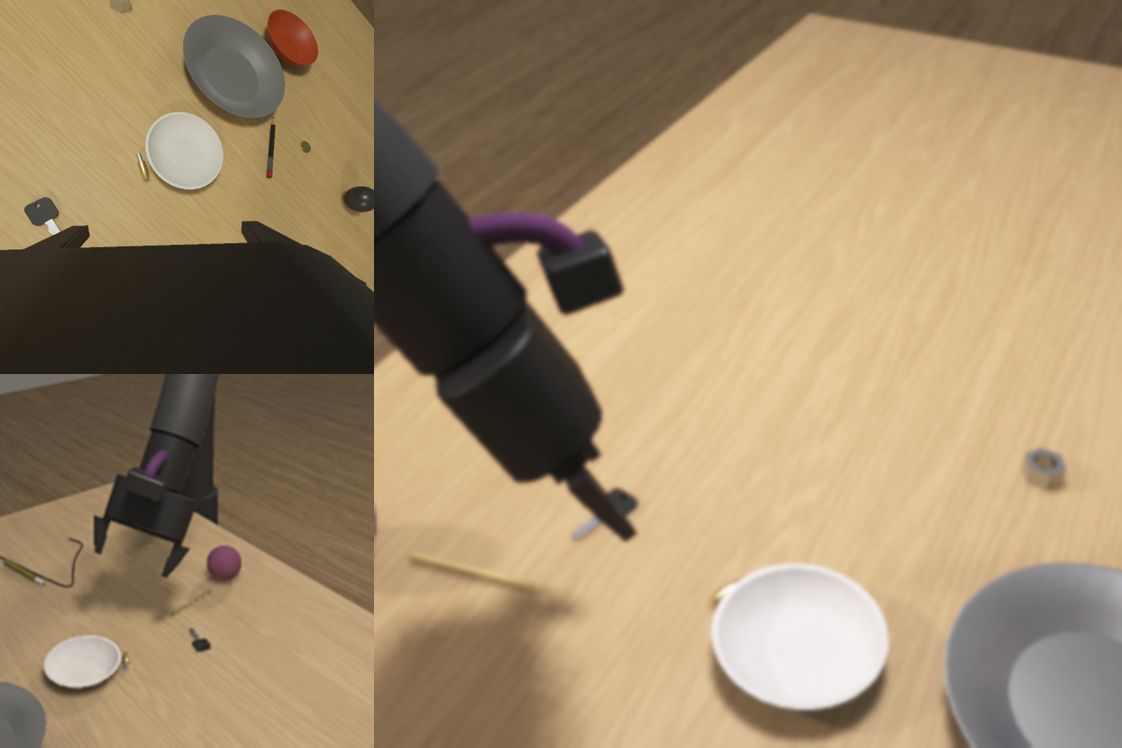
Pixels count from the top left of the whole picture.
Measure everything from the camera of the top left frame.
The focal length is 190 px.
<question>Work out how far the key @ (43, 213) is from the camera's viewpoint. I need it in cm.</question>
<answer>17.6 centimeters.</answer>
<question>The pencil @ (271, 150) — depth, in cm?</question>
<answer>28.3 centimeters.</answer>
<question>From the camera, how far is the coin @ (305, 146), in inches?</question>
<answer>12.5 inches.</answer>
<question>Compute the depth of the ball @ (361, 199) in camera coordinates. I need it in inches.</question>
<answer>11.3 inches.</answer>
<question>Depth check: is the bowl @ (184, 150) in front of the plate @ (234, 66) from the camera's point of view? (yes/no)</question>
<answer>Yes.</answer>
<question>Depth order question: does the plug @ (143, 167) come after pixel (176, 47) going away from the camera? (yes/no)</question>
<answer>No.</answer>
